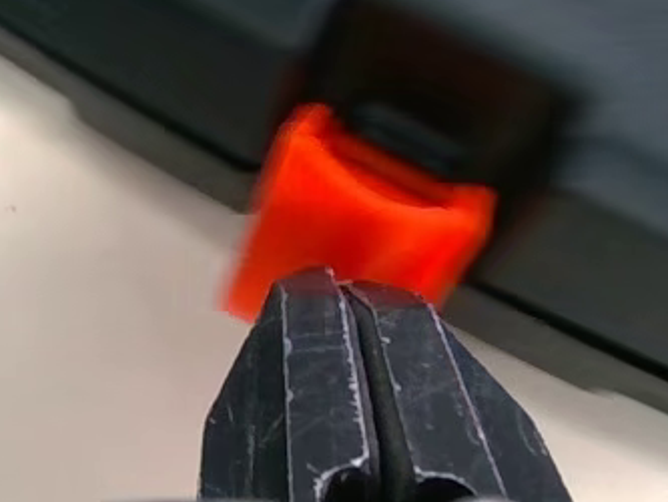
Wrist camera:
1. Let me know the depth of the surface at (474, 41). Use m.
0.108
2. The surface at (646, 175) further away than the surface at (171, 161)?
No.
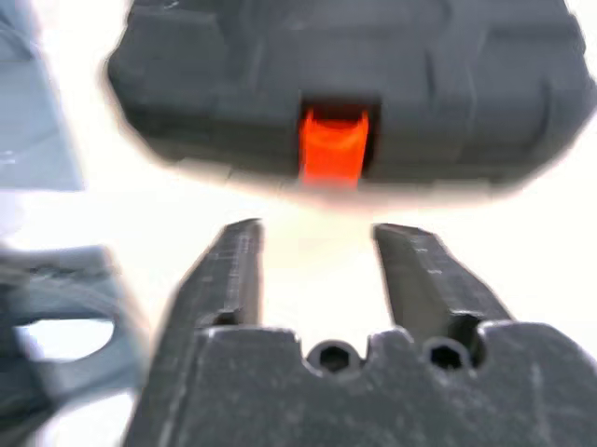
3. Let me know the depth of the surface at (565, 132). Use m.
0.162
4. The surface at (234, 279) further away than the surface at (266, 165)?
No.
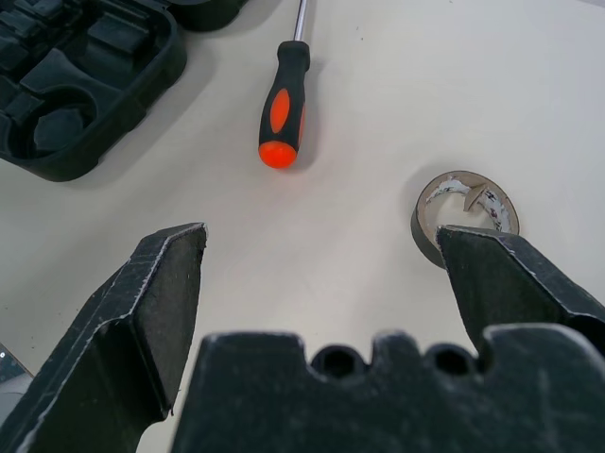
5. Let me know the depth of the surface at (141, 394). Use m.
0.064
6. The surface at (164, 190) further away than the surface at (59, 25)?
No.
